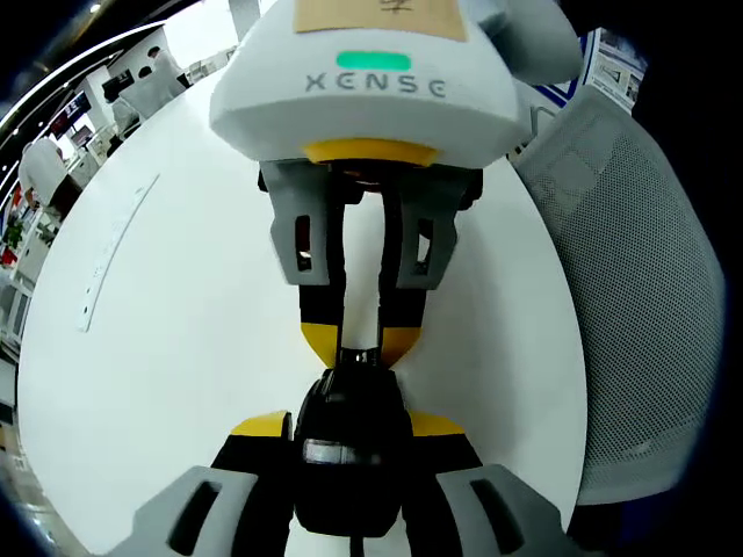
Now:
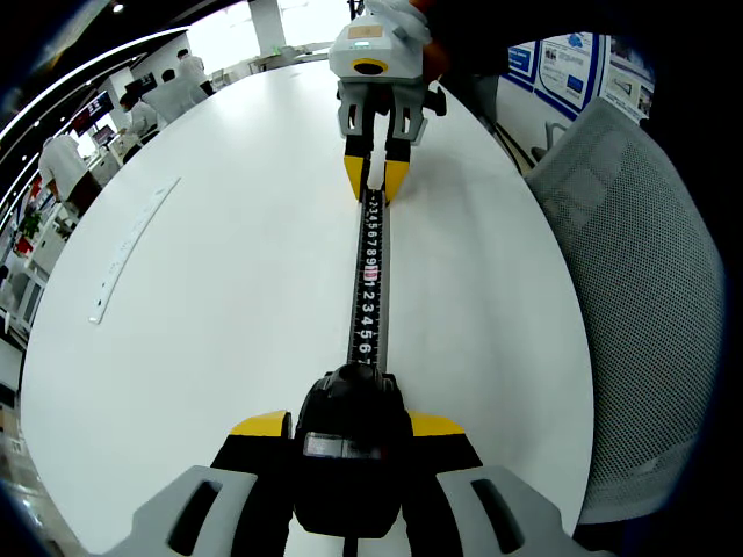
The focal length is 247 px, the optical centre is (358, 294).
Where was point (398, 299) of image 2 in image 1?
hidden
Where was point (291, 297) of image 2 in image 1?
[278, 299]
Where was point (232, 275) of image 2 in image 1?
[216, 278]
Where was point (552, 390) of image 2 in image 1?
[544, 381]
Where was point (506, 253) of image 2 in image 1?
[496, 243]
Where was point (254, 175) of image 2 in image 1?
[233, 170]
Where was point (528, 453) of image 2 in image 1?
[524, 443]
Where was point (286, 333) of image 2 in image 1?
[275, 337]
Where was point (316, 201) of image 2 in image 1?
hidden
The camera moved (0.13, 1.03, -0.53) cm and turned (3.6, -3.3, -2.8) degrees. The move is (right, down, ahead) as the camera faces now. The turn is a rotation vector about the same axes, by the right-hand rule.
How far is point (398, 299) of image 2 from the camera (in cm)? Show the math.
Same point in image 1: hidden, so can't triangulate
Depth by eye ≈ 18.9 cm
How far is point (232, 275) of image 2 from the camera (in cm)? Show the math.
Same point in image 1: (216, 278)
Lens distortion: too large to triangulate
Depth by eye ≈ 21.6 cm
